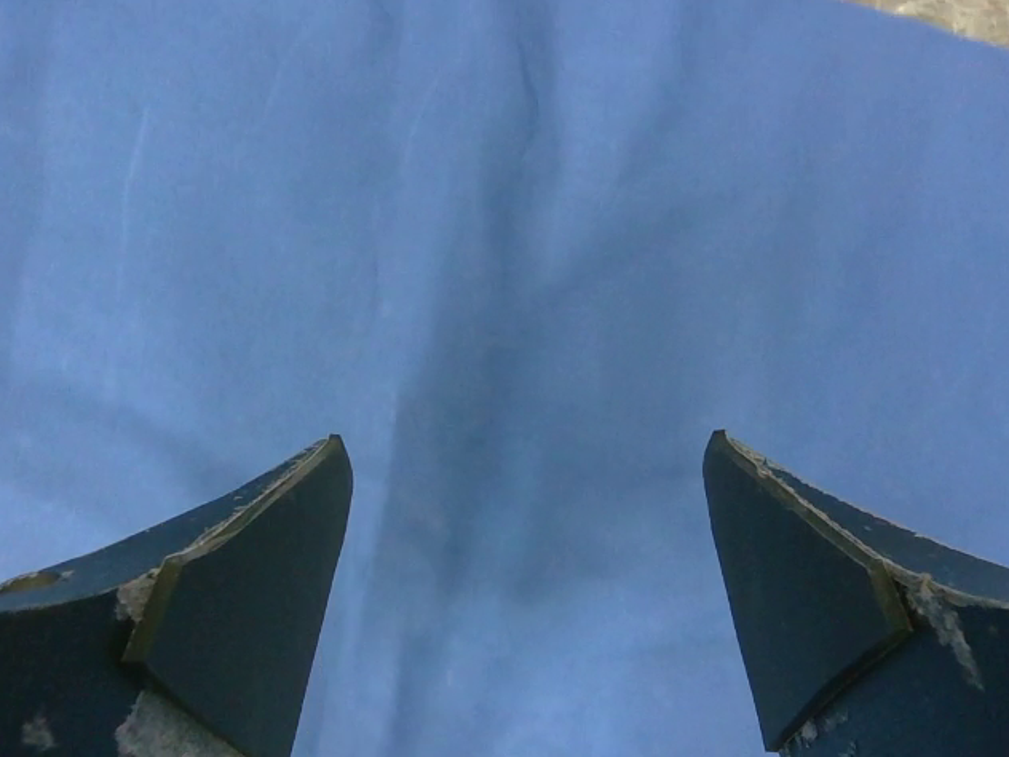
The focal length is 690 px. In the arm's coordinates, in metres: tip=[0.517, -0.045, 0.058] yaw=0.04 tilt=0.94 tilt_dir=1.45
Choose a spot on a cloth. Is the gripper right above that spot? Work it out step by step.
Cloth: pixel (510, 233)
Where the gripper would land: (493, 440)
Gap right in the picture ~ 0.004 m
Gap up in the picture ~ 0.059 m
Picture right, in the arm's axes = (cos(yaw), sin(yaw)) = (cos(0.04), sin(0.04)) = (0.999, 0.040)
Picture up, in the arm's axes = (-sin(yaw), cos(yaw)) = (-0.040, 0.999)
Move = gap right * picture right + gap up * picture up = 0.004 * (0.999, 0.040) + 0.059 * (-0.040, 0.999) = (0.002, 0.059) m
Target = tip + move = (0.517, -0.045) + (0.002, 0.059) = (0.519, 0.014) m
Length of the move = sqrt(0.002**2 + 0.059**2) = 0.059 m
Lined up (within 0.02 m)? 0.059 >= 0.02, so no
